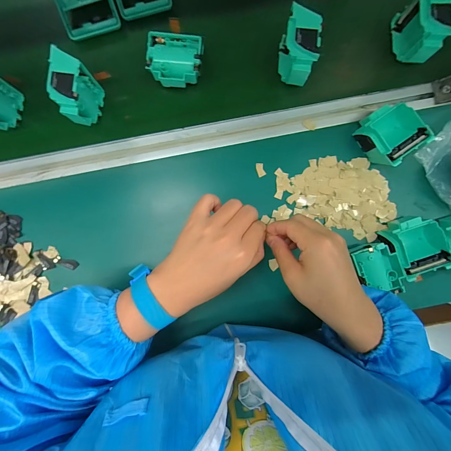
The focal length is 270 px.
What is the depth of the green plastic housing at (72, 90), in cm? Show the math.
Opposite edges: (49, 50), (101, 114)
Actual size ≈ 11.5 cm
Apparent size = √((101 - 49)² + (114 - 50)²) = 82 px
Depth = focal length · actual size / apparent size = 270 · 11.5 / 82 = 37.9 cm
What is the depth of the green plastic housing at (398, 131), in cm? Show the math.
Opposite edges: (364, 153), (417, 113)
Actual size ≈ 9.6 cm
Apparent size = √((417 - 364)² + (153 - 113)²) = 66 px
Depth = focal length · actual size / apparent size = 270 · 9.6 / 66 = 39.3 cm
